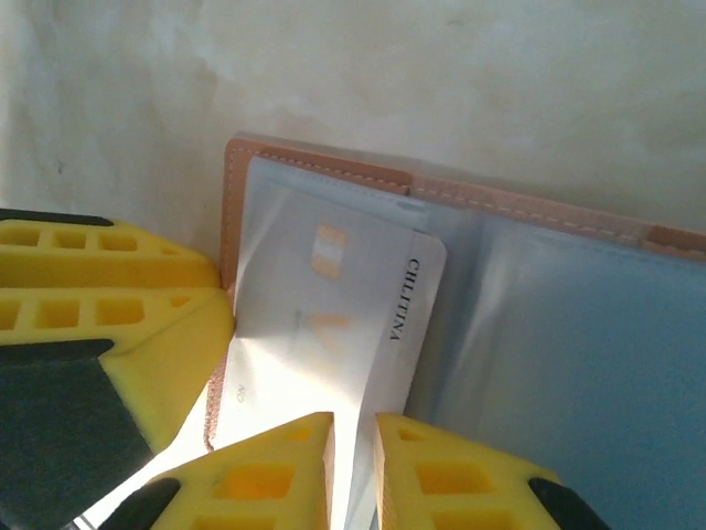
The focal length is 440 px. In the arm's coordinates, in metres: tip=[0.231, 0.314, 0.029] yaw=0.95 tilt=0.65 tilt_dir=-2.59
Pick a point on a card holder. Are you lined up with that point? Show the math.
Card holder: pixel (563, 358)
Going straight down, the gripper lands at: (380, 413)
Offset right in the picture ≈ 0.036 m
Offset up in the picture ≈ 0.020 m
Picture right, in the arm's axes = (cos(yaw), sin(yaw)) = (cos(0.95), sin(0.95)) = (0.582, 0.813)
Picture up, in the arm's axes = (-sin(yaw), cos(yaw)) = (-0.813, 0.582)
Move = offset right × picture right + offset up × picture up = 0.036 × (0.582, 0.813) + 0.020 × (-0.813, 0.582) = (0.005, 0.041) m
Target = tip + move = (0.231, 0.314) + (0.005, 0.041) = (0.236, 0.355) m
Length of the move = √(0.005² + 0.041²) = 0.041 m
Lined up (within 0.02 m)? 0.041 ≥ 0.02, so no
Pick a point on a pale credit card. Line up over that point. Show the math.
Pale credit card: pixel (339, 282)
Going straight down, the gripper lands at: (380, 413)
Offset right in the picture ≈ -0.012 m
Offset up in the picture ≈ 0.030 m
Picture right, in the arm's axes = (cos(yaw), sin(yaw)) = (cos(0.95), sin(0.95)) = (0.582, 0.813)
Picture up, in the arm's axes = (-sin(yaw), cos(yaw)) = (-0.813, 0.582)
Move = offset right × picture right + offset up × picture up = -0.012 × (0.582, 0.813) + 0.030 × (-0.813, 0.582) = (-0.031, 0.008) m
Target = tip + move = (0.231, 0.314) + (-0.031, 0.008) = (0.200, 0.322) m
Length of the move = √((-0.031)² + 0.008²) = 0.032 m
Already lined up (within 0.02 m)? 0.032 ≥ 0.02, so no
